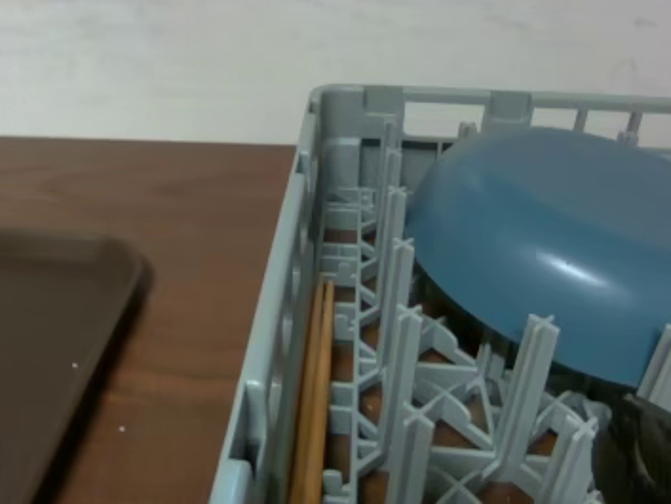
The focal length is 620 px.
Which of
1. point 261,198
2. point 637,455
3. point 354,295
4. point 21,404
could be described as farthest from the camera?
point 261,198

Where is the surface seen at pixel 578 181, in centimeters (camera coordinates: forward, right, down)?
(32.4, 12.3, -3.6)

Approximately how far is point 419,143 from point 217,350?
22.4cm

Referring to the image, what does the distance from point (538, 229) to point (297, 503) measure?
0.157m

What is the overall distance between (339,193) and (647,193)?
223 mm

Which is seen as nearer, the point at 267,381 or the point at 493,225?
the point at 267,381

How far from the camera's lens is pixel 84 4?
53.6cm

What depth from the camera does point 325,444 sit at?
0.977 feet

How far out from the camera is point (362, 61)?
1.856ft

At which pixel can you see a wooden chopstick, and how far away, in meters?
(316, 440), 0.273 meters

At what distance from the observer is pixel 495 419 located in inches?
12.23

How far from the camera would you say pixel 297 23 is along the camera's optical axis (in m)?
0.547

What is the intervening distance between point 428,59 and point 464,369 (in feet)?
1.097

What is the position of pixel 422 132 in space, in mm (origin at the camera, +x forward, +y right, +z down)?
(482, 67, -93)

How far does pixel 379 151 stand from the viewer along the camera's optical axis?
1.567 ft

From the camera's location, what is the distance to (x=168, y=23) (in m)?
0.545

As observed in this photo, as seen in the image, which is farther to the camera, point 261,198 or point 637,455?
point 261,198

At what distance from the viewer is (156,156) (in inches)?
22.55
